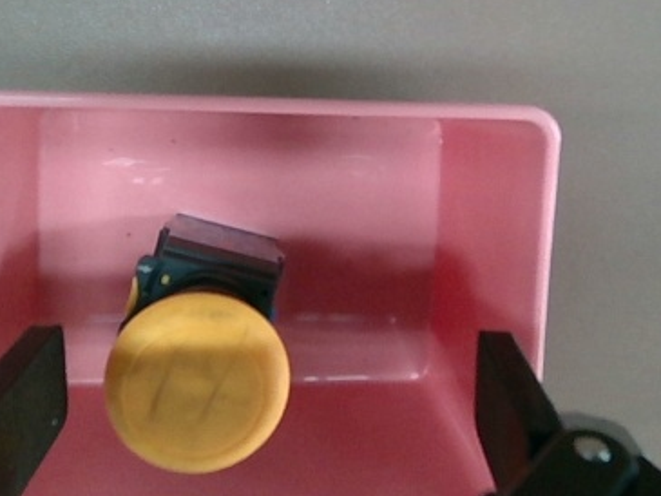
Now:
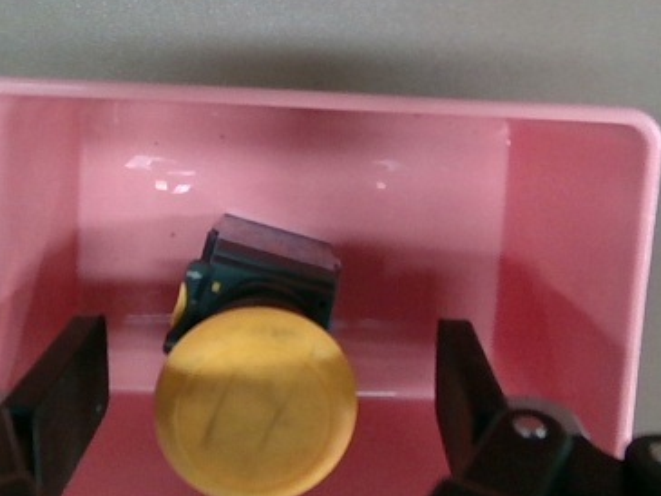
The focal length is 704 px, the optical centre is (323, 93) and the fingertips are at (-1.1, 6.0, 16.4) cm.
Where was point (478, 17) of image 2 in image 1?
[410, 25]
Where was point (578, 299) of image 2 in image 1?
[497, 284]
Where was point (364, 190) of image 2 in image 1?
[310, 189]
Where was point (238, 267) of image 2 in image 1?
[186, 260]
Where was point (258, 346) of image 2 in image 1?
[197, 326]
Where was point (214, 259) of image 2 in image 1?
[164, 254]
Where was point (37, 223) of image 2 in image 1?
out of view
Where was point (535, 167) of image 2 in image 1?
[461, 163]
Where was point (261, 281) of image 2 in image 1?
[207, 272]
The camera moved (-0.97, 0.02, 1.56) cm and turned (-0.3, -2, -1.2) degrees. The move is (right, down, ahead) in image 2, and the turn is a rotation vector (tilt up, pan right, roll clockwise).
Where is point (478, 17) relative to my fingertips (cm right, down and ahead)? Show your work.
In image 1: (410, 25)
Lens distortion: small
Without the rotation = (410, 25) rotated by (0.3, 2, 1.2) degrees = (437, 23)
Shift in x = 437 − 478 = -41 px
Pixels from centre = 437 − 323 = 114 px
Depth = (focal length × move right − pixels from centre × move ahead) ÷ shift = (704 × (-0.97) − 114 × 1.56) ÷ (-41) = (-682.88 − 177.84) ÷ (-41) = -860.72 ÷ (-41) = 21.0 cm
Right of the camera = (x − centre x) × depth ÷ focal length = (478 − 323) × 21.0 ÷ 704 = 4.6 cm
Down from the camera = (y − centre y) × depth ÷ focal length = (17 − 93) × 21.0 ÷ 704 = -2.3 cm
From the fingertips = (right, down, depth) − fingertips = (4.6, -2.3, 21.0) − (-1.1, 6.0, 16.4) = (5.7, -8.3, 4.6) cm
Between the fingers? no
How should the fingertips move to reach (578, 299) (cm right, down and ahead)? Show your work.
In image 1: (497, 284)
Lens distortion: small
Without the rotation = (497, 284) rotated by (0.3, 2, 1.2) degrees = (519, 286)
Shift in x = 519 − 578 = -59 px
Pixels from centre = 519 − 323 = 196 px
Depth = (focal length × move right − pixels from centre × move ahead) ÷ shift = (704 × (-0.97) − 196 × 1.56) ÷ (-59) = (-682.88 − 305.76) ÷ (-59) = -988.64 ÷ (-59) = 16.8 cm
Right of the camera = (x − centre x) × depth ÷ focal length = (578 − 323) × 16.8 ÷ 704 = 6.1 cm
Down from the camera = (y − centre y) × depth ÷ focal length = (299 − 93) × 16.8 ÷ 704 = 4.9 cm
From the fingertips = (right, down, depth) − fingertips = (6.1, 4.9, 16.8) − (-1.1, 6.0, 16.4) = (7.2, -1.1, 0.4) cm
Between the fingers? no
